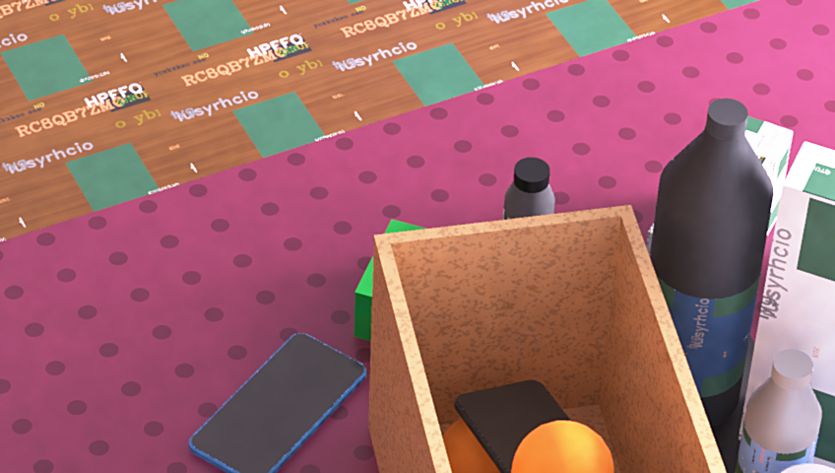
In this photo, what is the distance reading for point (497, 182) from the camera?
2462mm

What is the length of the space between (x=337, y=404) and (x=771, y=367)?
353 mm

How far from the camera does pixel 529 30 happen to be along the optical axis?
360.2 centimetres

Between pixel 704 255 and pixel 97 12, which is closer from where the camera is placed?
pixel 704 255

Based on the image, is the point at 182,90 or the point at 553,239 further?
the point at 182,90

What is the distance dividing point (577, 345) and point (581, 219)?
5.57 inches

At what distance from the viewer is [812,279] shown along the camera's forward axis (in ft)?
6.908

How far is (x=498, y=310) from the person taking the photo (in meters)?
2.172

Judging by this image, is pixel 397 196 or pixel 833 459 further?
pixel 397 196

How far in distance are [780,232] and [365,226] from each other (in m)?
0.459

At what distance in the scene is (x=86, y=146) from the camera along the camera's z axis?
134.76 inches

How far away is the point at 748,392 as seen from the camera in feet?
7.273

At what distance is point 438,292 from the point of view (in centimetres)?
214.4

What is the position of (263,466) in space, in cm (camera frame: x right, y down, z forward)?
(-12.2, 18.3, 221.4)

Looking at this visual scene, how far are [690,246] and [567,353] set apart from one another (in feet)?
0.526

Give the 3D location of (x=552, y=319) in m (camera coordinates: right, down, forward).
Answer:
(0.106, 0.065, 2.192)

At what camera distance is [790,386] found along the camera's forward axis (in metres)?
2.081
